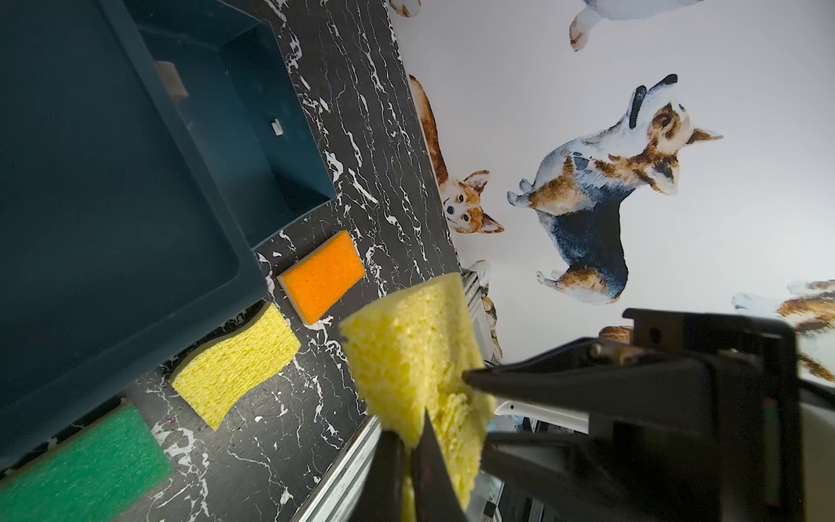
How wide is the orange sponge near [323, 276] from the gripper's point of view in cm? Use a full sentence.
The width across the orange sponge near [323, 276] works out to 7.1 cm.
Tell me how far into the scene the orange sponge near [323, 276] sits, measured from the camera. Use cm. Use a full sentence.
Looking through the camera, the orange sponge near [323, 276] is about 38.2 cm away.
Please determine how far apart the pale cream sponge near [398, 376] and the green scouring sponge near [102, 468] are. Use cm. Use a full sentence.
The Euclidean distance from the pale cream sponge near [398, 376] to the green scouring sponge near [102, 468] measures 30.1 cm.
